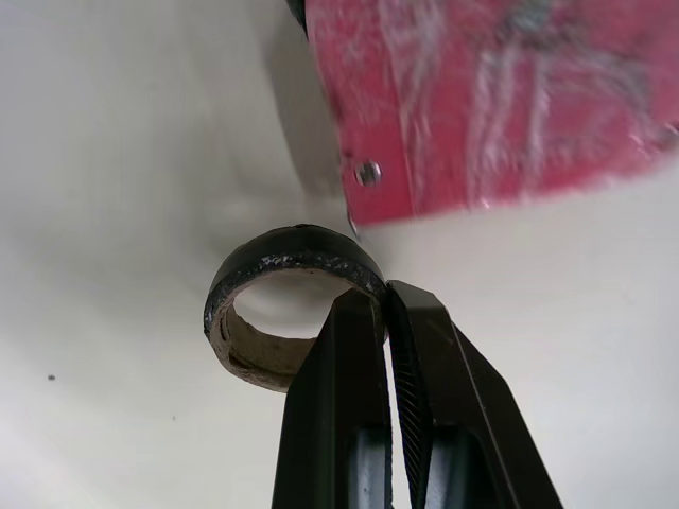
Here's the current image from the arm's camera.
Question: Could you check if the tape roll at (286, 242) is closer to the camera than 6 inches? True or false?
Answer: true

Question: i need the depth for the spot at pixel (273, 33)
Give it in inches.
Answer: 3.0

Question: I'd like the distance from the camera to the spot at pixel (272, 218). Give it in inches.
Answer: 3.8

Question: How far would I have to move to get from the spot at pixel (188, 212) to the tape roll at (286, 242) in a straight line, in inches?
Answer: 1.2

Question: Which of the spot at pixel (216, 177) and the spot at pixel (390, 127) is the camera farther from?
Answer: spot at pixel (216, 177)

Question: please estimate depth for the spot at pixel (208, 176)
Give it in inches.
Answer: 3.6

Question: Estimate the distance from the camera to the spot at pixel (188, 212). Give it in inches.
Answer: 3.9

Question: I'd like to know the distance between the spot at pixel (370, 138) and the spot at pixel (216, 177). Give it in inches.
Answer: 1.6

